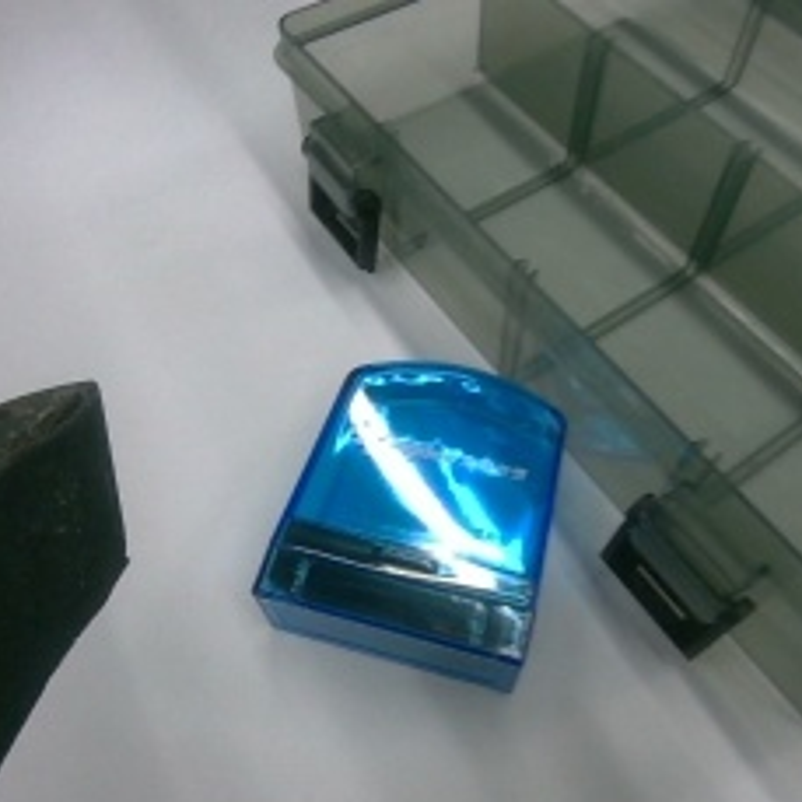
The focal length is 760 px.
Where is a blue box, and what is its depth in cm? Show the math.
Position in the image: (418, 516)
Edges: (381, 653), (461, 367)
Span in pixels = √((461 − 381)² + (653 − 367)²) = 297 px
Actual span ≈ 6.1 cm
Distance = focal length × actual span / span in pixels = 760 × 6.1 / 297 = 15.6 cm
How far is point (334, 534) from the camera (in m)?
0.144
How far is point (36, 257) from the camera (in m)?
0.203
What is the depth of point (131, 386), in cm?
18.2
